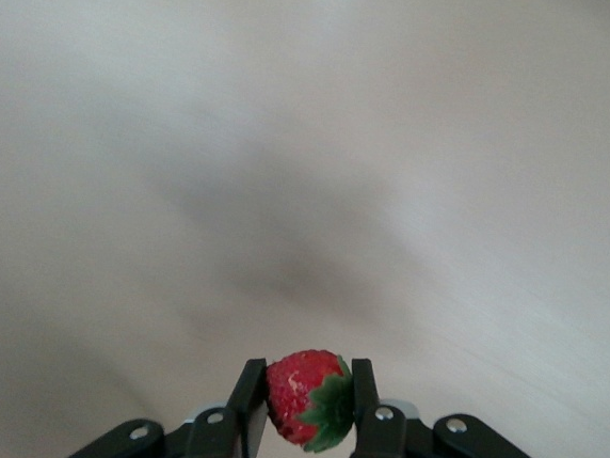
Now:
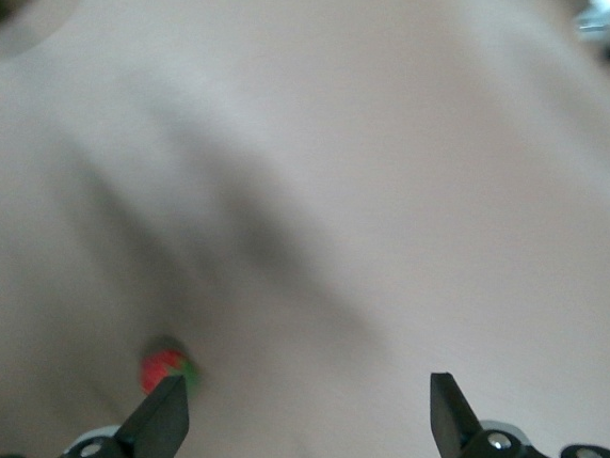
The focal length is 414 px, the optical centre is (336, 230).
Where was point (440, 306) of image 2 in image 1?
[65, 84]
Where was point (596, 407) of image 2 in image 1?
[218, 140]
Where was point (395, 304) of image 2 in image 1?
[24, 93]
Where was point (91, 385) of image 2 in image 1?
out of view
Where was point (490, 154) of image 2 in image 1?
out of view
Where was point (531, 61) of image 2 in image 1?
out of view
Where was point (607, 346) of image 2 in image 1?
[223, 80]
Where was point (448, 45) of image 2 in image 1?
out of view
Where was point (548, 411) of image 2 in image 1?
[174, 156]
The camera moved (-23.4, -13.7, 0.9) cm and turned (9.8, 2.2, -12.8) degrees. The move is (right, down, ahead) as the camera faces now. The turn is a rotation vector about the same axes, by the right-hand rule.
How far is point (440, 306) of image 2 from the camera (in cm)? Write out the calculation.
In image 1: (65, 84)
Lens distortion: small
With the camera's turn undone = (65, 84) rotated by (-9.8, -2.2, 12.8) degrees = (88, 102)
Disparity in x = 88 - 440 = -352 px
Pixels from centre = 88 - 336 = -248 px
Depth = (focal length * move right - pixels from centre * move ahead) / disparity = (414 * (-23.4) - (-248) * 0.9) / (-352) = (-9687.6 - (-223.2)) / (-352) = -9464.4 / (-352) = 26.9 cm
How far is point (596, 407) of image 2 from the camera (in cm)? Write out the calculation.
In image 1: (218, 140)
Lens distortion: small
With the camera's turn undone = (218, 140) rotated by (-9.8, -2.2, 12.8) degrees = (219, 186)
Disparity in x = 219 - 596 = -377 px
Pixels from centre = 219 - 336 = -117 px
Depth = (focal length * move right - pixels from centre * move ahead) / disparity = (414 * (-23.4) - (-117) * 0.9) / (-377) = (-9687.6 - (-105.3)) / (-377) = -9582.3 / (-377) = 25.4 cm
